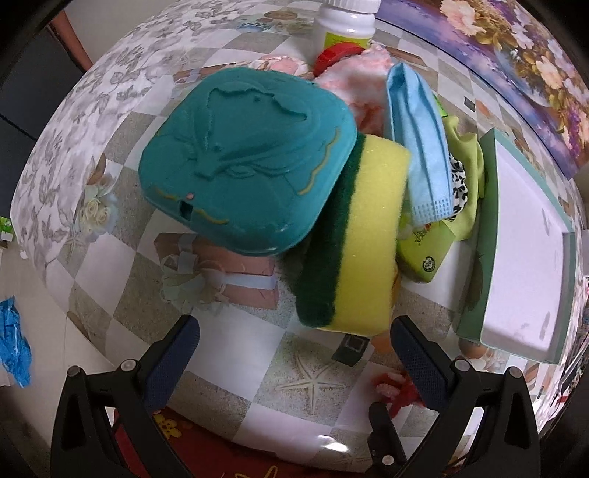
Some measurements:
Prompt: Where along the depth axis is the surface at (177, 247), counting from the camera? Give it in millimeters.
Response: Around 154 mm

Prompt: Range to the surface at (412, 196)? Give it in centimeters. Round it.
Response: Around 11 cm

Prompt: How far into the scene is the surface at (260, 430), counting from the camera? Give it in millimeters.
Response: Around 135 mm

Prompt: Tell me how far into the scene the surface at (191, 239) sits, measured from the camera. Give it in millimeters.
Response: Around 155 mm

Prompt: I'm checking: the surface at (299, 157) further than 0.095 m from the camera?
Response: No

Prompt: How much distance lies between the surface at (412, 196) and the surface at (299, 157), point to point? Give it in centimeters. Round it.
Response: Around 7 cm

